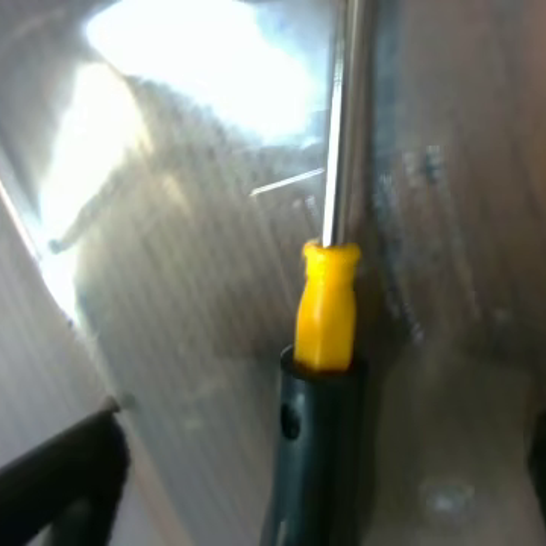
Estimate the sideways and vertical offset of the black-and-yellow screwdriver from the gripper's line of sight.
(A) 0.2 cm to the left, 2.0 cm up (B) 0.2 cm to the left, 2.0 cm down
(B) 0.2 cm to the left, 2.0 cm down
